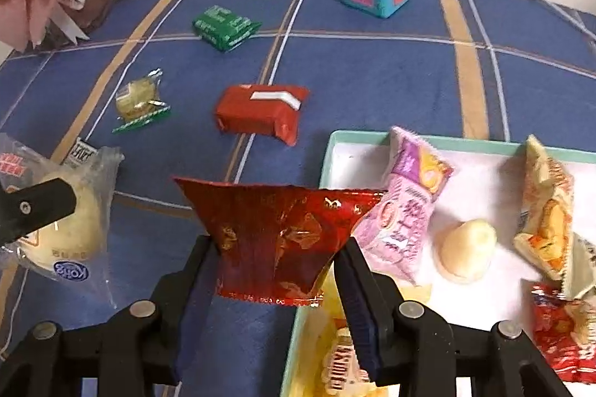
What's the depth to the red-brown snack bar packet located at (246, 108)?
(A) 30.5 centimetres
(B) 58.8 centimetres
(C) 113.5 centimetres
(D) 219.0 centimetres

(A) 30.5 centimetres

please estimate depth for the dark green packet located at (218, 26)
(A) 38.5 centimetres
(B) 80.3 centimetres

(A) 38.5 centimetres

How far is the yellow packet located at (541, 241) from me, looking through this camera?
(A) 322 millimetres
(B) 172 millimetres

(B) 172 millimetres

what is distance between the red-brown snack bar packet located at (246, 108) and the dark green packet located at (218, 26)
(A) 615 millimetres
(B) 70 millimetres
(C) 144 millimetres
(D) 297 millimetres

(C) 144 millimetres

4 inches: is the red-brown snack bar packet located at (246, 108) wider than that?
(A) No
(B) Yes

(A) No

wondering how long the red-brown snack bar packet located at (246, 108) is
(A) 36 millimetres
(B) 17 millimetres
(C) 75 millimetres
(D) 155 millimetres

(C) 75 millimetres

